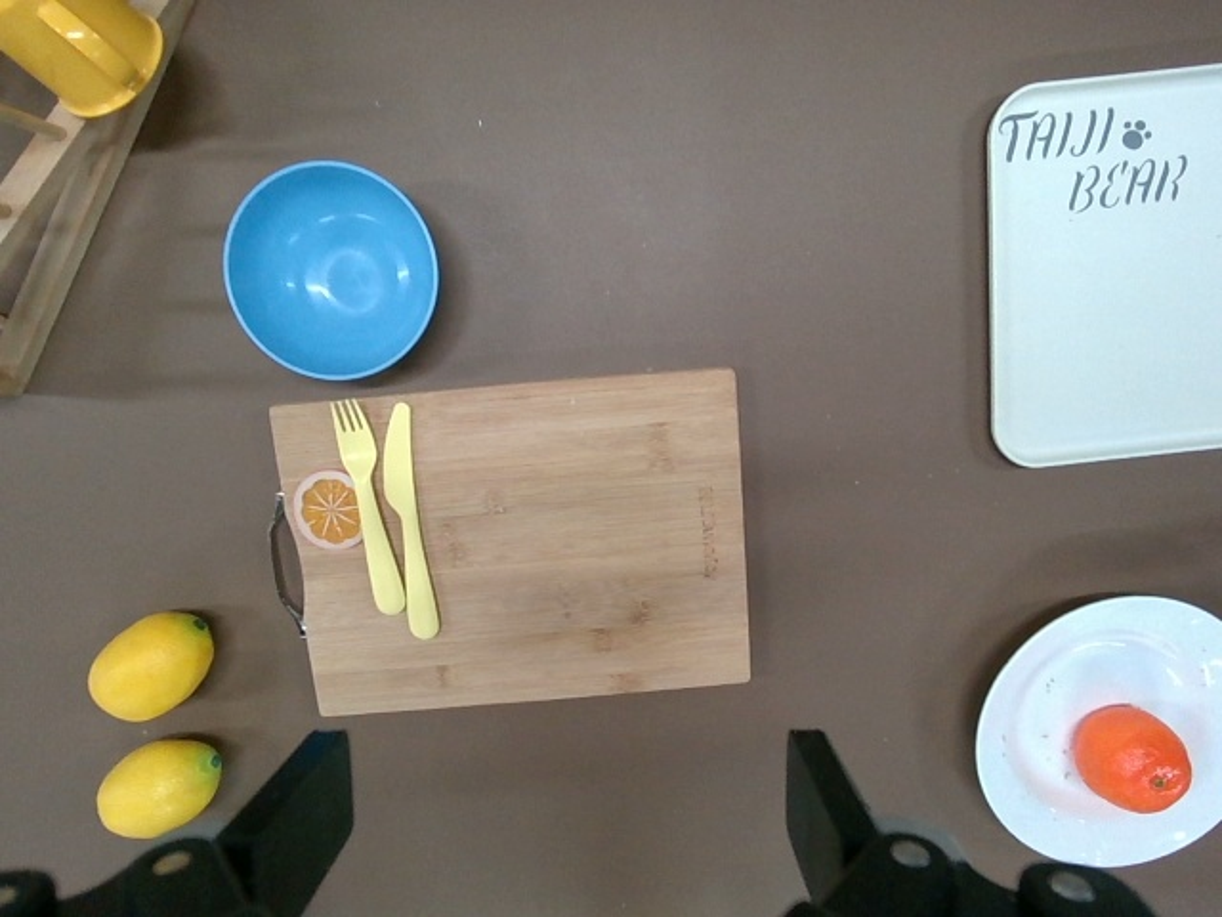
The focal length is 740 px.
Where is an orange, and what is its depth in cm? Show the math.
Position in the image: (1131, 755)
Edges: (1111, 800), (1153, 717)
Size in pixels = √((1153 - 1111)² + (800 - 717)²) = 93 px
Actual size ≈ 7.0 cm
Depth = focal length × actual size / size in pixels = 740 × 7.0 / 93 = 55.7 cm
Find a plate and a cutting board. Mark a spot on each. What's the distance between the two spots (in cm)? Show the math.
Plate: at (1104, 163), depth ≈ 51.5 cm
Cutting board: at (583, 497), depth ≈ 53.5 cm
Difference across the image ≈ 43.6 cm
Depth difference = 53.5 - 51.5 = 2.0 cm
Distance = √(difference across the image² + depth difference²) = √(43.6² + 2.0²) = 43.6 cm
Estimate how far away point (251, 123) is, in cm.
50.0
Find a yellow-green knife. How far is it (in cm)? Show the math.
Position in the image: (396, 457)
Edges: (392, 412), (423, 639)
Size in pixels = √((423 - 392)² + (639 - 412)²) = 229 px
Actual size ≈ 16.8 cm
Depth = focal length × actual size / size in pixels = 740 × 16.8 / 229 = 54.3 cm
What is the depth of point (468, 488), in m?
0.533
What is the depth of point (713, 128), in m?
0.507
